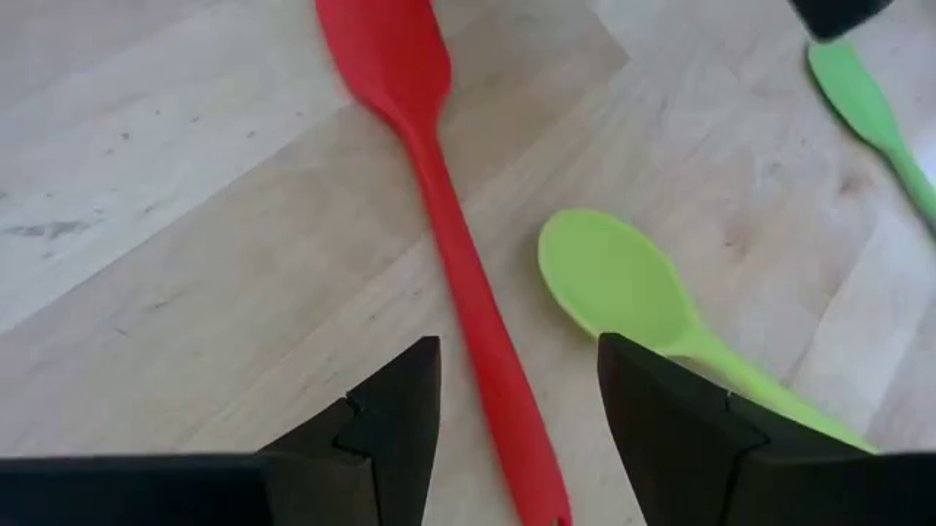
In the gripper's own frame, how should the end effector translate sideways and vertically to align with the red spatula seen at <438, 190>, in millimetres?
21 millimetres to the left, 28 millimetres up
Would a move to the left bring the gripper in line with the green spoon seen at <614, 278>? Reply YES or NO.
NO
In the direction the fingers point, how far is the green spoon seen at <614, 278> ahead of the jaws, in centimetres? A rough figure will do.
5 centimetres
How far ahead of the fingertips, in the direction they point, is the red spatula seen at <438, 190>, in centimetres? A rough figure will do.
5 centimetres
